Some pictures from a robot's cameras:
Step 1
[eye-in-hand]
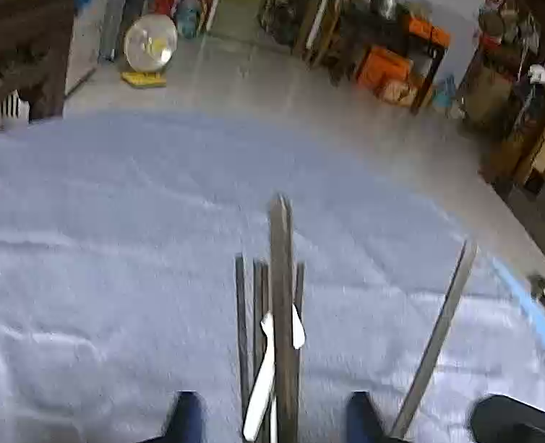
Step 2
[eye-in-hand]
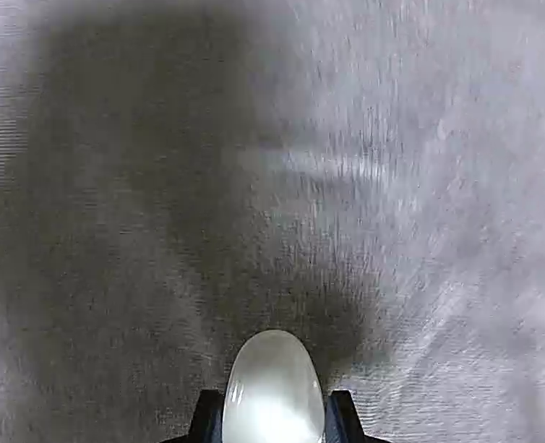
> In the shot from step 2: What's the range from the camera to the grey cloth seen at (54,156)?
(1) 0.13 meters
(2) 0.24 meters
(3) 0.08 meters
1
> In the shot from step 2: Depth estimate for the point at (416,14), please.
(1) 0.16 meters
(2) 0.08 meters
1
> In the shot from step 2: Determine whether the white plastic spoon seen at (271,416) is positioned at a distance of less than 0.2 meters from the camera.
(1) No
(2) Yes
2
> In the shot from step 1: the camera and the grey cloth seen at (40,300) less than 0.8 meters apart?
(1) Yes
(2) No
1
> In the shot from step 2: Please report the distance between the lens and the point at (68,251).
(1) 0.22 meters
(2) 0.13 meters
2
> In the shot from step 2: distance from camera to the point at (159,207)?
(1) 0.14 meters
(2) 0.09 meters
1
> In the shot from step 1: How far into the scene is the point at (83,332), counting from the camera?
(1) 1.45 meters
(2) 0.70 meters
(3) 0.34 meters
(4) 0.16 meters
3
